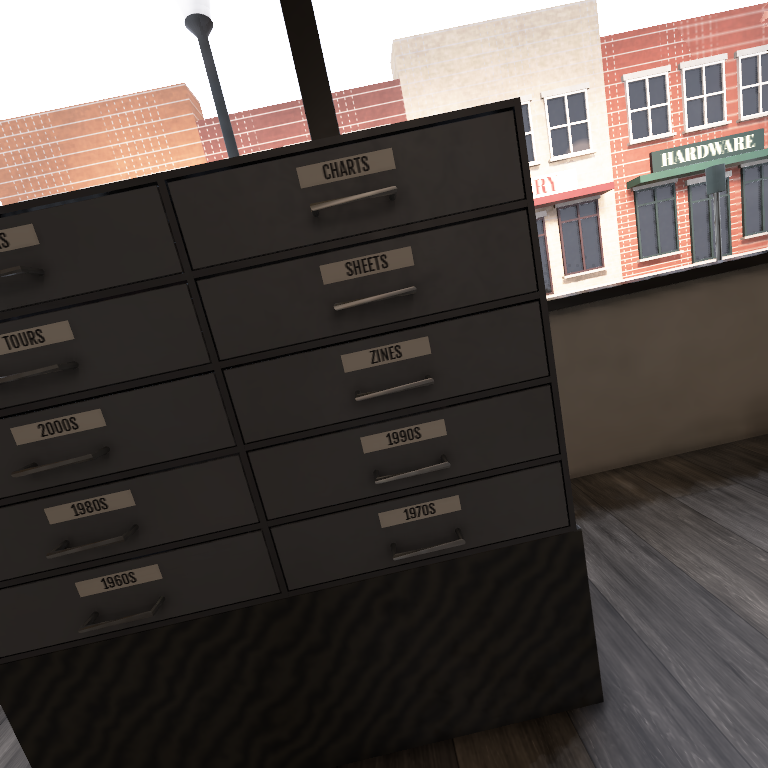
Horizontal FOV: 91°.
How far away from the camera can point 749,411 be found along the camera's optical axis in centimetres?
122.2

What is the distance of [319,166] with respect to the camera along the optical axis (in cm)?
42.7

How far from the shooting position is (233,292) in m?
0.446

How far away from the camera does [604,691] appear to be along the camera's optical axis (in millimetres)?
598

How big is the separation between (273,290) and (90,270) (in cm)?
20.6

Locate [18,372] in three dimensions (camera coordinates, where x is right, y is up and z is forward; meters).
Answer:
(-0.431, 0.014, 0.448)

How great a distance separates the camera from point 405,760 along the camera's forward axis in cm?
56.5

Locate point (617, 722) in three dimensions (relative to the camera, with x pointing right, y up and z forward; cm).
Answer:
(34.1, -49.5, 55.4)

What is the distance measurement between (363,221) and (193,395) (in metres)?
0.292

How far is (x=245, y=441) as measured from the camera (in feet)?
1.570

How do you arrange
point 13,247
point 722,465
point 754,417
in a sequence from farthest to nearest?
point 754,417 → point 722,465 → point 13,247

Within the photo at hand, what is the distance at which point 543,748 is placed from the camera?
21.37 inches

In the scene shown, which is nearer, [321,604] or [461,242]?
[461,242]

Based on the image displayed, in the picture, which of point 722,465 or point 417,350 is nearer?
point 417,350

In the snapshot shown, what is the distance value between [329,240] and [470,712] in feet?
2.304

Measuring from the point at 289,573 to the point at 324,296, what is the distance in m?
0.371

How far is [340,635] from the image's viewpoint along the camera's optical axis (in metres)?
0.536

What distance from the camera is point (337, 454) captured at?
489 millimetres

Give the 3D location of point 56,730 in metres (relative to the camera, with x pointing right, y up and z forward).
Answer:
(-0.463, -0.489, 0.536)

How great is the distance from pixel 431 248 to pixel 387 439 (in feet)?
0.790

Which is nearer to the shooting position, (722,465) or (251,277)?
(251,277)

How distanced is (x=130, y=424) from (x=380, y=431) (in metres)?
0.308

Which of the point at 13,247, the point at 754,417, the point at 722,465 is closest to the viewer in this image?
the point at 13,247
